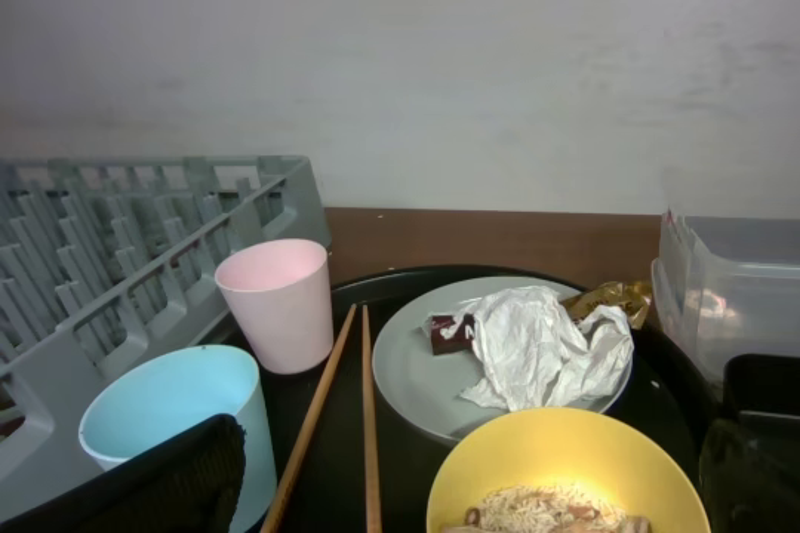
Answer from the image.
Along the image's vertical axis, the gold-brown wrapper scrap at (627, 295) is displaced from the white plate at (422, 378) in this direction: up.
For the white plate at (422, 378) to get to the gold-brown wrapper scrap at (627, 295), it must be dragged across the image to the right.
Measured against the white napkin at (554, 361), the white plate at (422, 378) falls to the left in the image.
